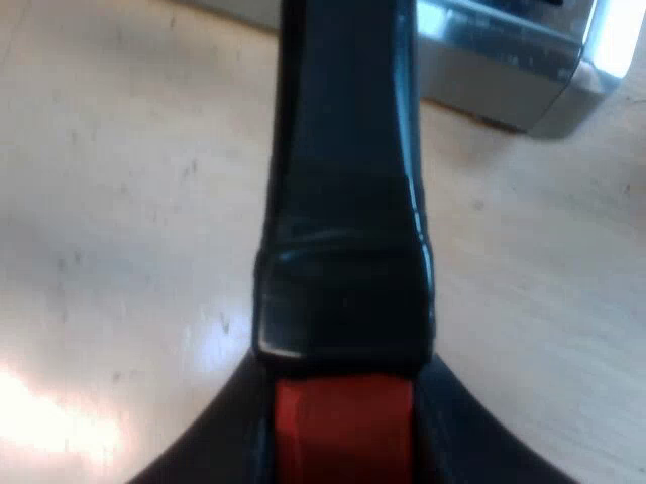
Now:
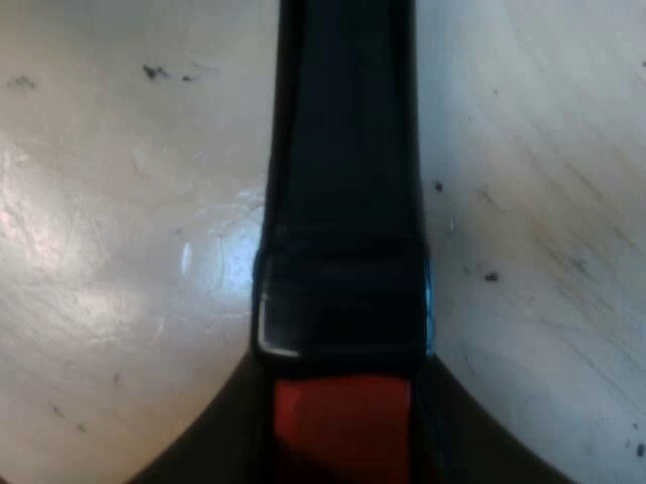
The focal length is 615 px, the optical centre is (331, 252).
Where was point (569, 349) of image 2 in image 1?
hidden
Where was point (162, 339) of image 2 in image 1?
out of view
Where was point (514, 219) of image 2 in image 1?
hidden
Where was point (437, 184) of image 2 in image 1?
hidden
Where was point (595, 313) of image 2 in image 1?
hidden
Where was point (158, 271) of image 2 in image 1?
hidden
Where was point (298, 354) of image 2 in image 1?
moved
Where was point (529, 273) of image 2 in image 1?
hidden
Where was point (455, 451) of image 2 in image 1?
on the gripper
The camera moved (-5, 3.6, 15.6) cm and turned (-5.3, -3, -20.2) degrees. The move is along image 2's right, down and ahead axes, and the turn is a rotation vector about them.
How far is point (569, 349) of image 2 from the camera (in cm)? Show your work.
Match in image 1: hidden, so can't triangulate
Depth by eye ≈ 12.5 cm
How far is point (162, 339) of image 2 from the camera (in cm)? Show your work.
Match in image 1: out of view, so can't triangulate
Depth by eye ≈ 12.3 cm
